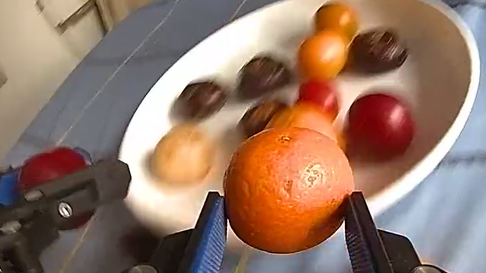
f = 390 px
(1) width check, the orange at <289, 180> vs 2 cm: is it wider
Return a boolean.
Solution: true
(2) will need to grip the red fruit at <379, 121>, how wide is it
Tell me briefly.
Solution: 3.7 cm wide.
(3) Give me the depth of the orange at <289, 180>. Answer in a sentence.
Solution: I'd estimate 11.0 cm.
(4) How far is the white plate at <439, 78> from me, looking through this camera? Tell me briefly.
Solution: 23.6 cm, roughly.
(5) the depth at the red fruit at <379, 121>? Tell me briefly.
Solution: Approximately 19.6 cm.
